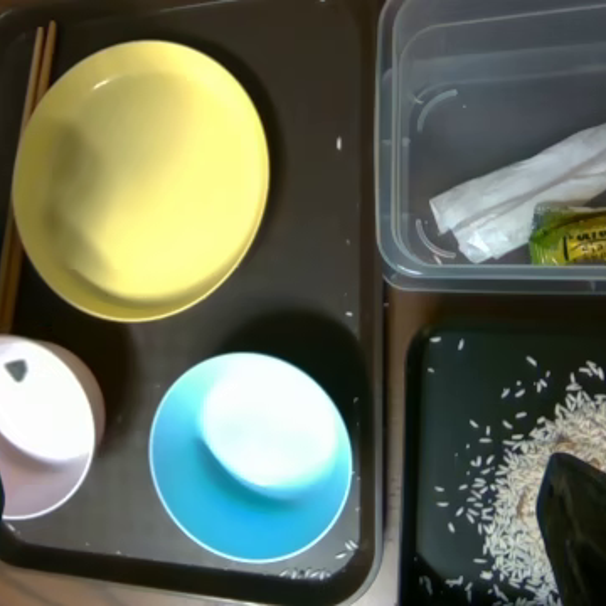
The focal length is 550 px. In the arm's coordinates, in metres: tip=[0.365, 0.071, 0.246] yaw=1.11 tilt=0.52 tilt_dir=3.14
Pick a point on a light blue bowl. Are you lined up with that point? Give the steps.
Light blue bowl: at (255, 529)
Going straight down, the gripper lands at: (365, 372)
Offset right in the image ≈ -0.065 m
Offset up in the image ≈ -0.096 m
Image right, in the arm's axes = (cos(yaw), sin(yaw)) = (cos(1.11), sin(1.11)) = (0.445, 0.896)
Image up, in the arm's axes = (-sin(yaw), cos(yaw)) = (-0.896, 0.445)
Move = offset right × image right + offset up × image up = -0.065 × (0.445, 0.896) + (-0.096) × (-0.896, 0.445) = (0.057, -0.101) m
Goal = tip + move = (0.365, 0.071) + (0.057, -0.101) = (0.422, -0.030) m
Length of the move = √(0.057² + (-0.101)²) = 0.116 m
Lined up (within 0.02 m)? 0.116 ≥ 0.02, so no
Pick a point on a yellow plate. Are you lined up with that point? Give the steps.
Yellow plate: at (142, 152)
Going straight down, the gripper lands at: (365, 372)
Offset right in the image ≈ -0.151 m
Offset up in the image ≈ 0.147 m
Image right, in the arm's axes = (cos(yaw), sin(yaw)) = (cos(1.11), sin(1.11)) = (0.445, 0.896)
Image up, in the arm's axes = (-sin(yaw), cos(yaw)) = (-0.896, 0.445)
Move = offset right × image right + offset up × image up = -0.151 × (0.445, 0.896) + 0.147 × (-0.896, 0.445) = (-0.199, -0.070) m
Goal = tip + move = (0.365, 0.071) + (-0.199, -0.070) = (0.166, 0.001) m
Length of the move = √((-0.199)² + (-0.070)²) = 0.211 m
Lined up (within 0.02 m)? 0.211 ≥ 0.02, so no
